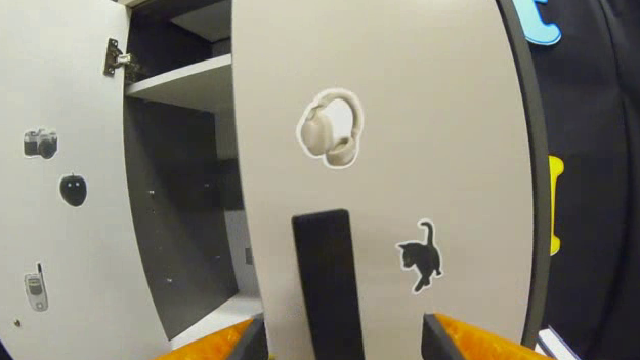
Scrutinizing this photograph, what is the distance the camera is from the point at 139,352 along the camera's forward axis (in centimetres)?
33.3

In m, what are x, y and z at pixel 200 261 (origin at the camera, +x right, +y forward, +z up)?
(-0.214, 0.540, -0.164)

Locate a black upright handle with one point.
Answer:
(327, 305)

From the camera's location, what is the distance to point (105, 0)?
0.32 meters

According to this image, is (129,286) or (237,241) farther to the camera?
(237,241)

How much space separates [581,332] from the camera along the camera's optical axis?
2.180 ft

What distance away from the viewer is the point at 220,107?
1.972 feet

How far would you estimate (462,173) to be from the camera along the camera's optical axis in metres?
0.25

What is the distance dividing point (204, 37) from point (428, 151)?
1.817 ft

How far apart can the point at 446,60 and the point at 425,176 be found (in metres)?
0.12

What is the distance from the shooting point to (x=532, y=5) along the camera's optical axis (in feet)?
2.09

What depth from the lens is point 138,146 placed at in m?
0.42

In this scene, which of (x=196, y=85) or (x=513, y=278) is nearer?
(x=513, y=278)

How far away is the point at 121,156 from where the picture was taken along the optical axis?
0.38 metres

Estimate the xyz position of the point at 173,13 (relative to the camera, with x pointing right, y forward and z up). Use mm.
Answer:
(-246, 435, 308)

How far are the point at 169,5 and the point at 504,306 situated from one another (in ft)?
2.06

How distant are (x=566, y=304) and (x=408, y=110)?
2.867 feet

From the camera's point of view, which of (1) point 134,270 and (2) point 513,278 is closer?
(2) point 513,278
